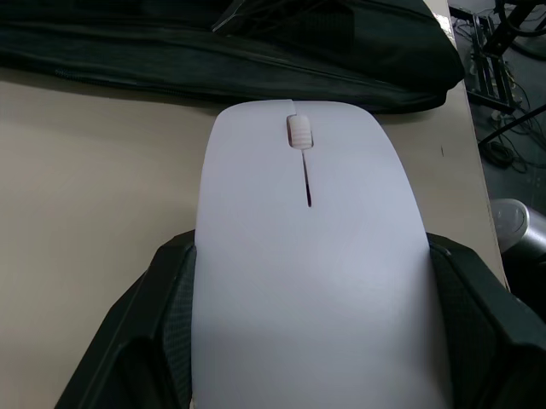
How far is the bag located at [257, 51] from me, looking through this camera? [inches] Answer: 8.7
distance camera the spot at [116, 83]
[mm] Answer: 218
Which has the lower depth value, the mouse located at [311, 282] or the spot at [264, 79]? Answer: mouse located at [311, 282]
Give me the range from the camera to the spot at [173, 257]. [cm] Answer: 7.4
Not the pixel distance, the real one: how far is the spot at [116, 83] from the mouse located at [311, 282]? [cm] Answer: 20.7
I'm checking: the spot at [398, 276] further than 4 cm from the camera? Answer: Yes
